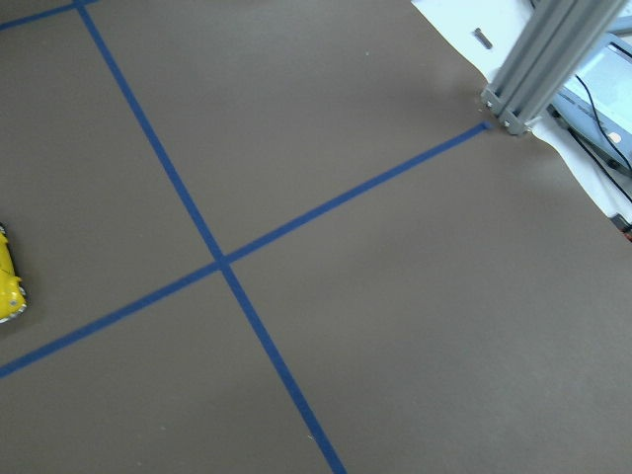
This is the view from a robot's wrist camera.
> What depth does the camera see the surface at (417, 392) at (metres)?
The estimated depth of the surface at (417, 392) from the camera is 0.419 m.
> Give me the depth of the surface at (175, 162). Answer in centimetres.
The camera is separated from the surface at (175, 162) by 49.6 cm.
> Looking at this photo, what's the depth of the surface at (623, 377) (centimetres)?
Measured from the camera, the surface at (623, 377) is 44.2 cm away.
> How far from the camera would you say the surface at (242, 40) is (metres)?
The estimated depth of the surface at (242, 40) from the camera is 0.578 m.
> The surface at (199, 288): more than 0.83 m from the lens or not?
no
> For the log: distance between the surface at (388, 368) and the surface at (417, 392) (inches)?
The surface at (388, 368) and the surface at (417, 392) are 1.3 in apart.
